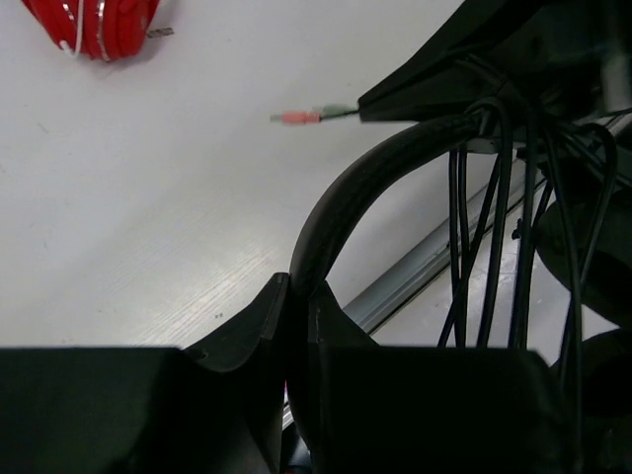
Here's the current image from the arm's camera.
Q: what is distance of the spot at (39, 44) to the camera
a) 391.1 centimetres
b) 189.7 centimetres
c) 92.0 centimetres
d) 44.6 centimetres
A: d) 44.6 centimetres
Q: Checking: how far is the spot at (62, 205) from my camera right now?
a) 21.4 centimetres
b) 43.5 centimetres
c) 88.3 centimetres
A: b) 43.5 centimetres
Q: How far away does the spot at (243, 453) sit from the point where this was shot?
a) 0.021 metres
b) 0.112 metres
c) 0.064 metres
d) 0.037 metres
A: c) 0.064 metres
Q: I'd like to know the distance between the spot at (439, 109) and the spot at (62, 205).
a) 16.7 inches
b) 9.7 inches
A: a) 16.7 inches
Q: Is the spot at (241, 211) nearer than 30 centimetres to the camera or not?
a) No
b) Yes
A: a) No
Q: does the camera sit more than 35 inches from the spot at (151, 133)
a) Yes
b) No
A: b) No
